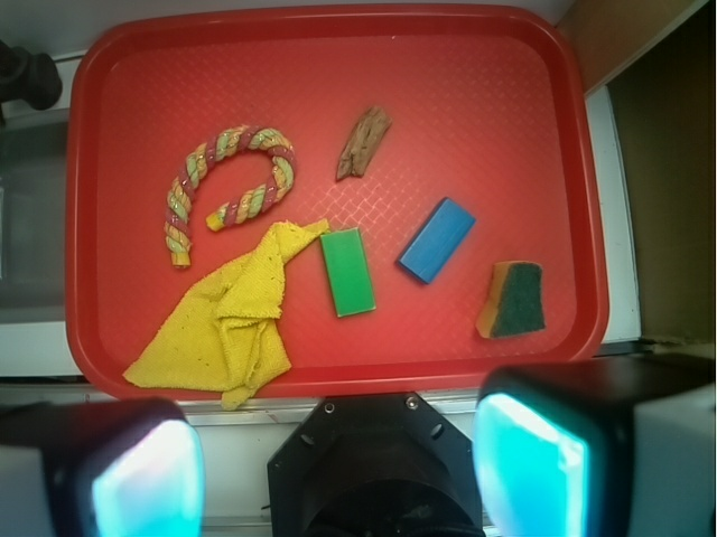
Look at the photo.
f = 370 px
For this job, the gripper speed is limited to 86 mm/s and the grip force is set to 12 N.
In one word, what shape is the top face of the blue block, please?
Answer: Rectangular
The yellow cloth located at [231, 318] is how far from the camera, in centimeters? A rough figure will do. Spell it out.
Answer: Twenty-five centimetres.
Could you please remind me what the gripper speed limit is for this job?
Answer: 86 mm/s
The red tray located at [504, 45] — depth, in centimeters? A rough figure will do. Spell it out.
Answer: Twenty-nine centimetres.
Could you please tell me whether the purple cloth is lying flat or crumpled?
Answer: The cloth is actually yellow rather than purple, and it is lying crumpled.
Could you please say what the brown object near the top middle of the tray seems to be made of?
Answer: It seems to be made of wood.
